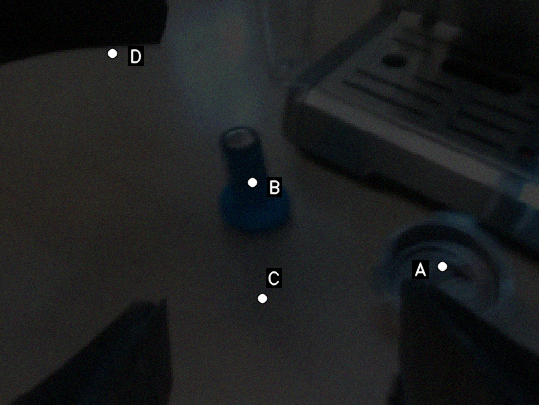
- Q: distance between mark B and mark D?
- around 27.1 centimetres
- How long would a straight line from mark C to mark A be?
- around 10.9 centimetres
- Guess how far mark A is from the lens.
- around 26.8 centimetres
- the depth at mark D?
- around 50.5 centimetres
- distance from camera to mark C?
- around 31.7 centimetres
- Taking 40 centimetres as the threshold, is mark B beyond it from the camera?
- no
